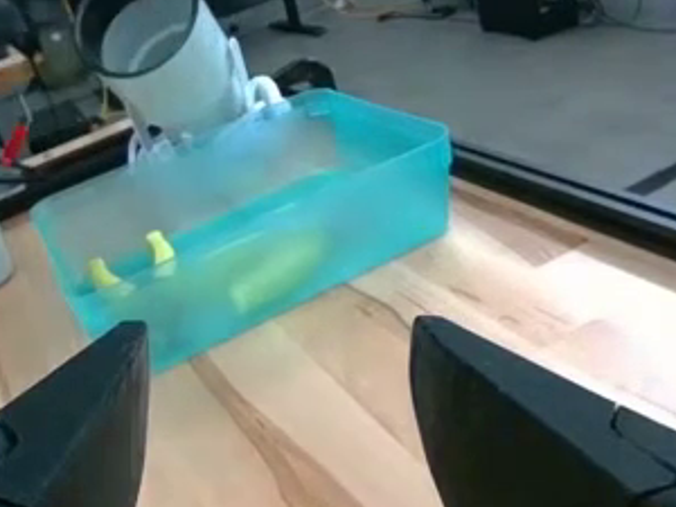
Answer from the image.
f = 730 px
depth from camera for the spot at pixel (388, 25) The camera is 172.8 in from the spot at pixel (388, 25).
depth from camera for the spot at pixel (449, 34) The camera is 155.5 in from the spot at pixel (449, 34).
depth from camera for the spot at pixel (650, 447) The camera is 3.0 in from the spot at pixel (650, 447).
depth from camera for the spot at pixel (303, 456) The camera is 13.5 in from the spot at pixel (303, 456).
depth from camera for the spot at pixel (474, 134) The camera is 109.1 in from the spot at pixel (474, 134).
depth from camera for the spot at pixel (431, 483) The camera is 12.4 in from the spot at pixel (431, 483).
